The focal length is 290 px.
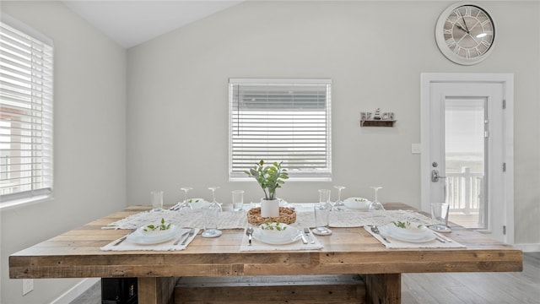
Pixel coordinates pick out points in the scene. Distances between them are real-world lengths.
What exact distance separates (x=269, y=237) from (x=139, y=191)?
2242mm

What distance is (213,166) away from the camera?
308 centimetres

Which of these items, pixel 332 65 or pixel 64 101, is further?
pixel 332 65

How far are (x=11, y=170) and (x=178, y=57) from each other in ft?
5.95

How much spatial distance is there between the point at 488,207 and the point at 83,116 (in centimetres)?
418

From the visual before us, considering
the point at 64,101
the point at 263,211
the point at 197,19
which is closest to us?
the point at 263,211

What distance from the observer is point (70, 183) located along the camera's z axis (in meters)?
2.26

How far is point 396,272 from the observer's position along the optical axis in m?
1.24

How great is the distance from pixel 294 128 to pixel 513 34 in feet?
8.61

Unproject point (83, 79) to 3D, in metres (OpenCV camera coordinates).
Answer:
(-1.58, -0.61, 2.41)

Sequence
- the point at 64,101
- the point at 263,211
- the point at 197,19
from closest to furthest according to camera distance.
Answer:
1. the point at 263,211
2. the point at 64,101
3. the point at 197,19

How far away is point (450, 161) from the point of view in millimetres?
3166

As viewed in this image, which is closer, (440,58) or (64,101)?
(64,101)

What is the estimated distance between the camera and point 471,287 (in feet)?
7.93

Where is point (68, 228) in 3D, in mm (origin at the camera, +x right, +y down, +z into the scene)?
(-1555, 590, 2205)

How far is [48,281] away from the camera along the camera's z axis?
2.02 m

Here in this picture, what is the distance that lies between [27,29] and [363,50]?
2.88m

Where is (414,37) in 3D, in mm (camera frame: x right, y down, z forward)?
(1571, -1242, 3100)

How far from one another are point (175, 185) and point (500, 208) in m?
3.59

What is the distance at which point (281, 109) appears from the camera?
310 centimetres

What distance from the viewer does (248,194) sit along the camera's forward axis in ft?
10.2

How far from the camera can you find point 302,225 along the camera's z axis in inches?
64.1

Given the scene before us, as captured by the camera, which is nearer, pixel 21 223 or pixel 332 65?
pixel 21 223
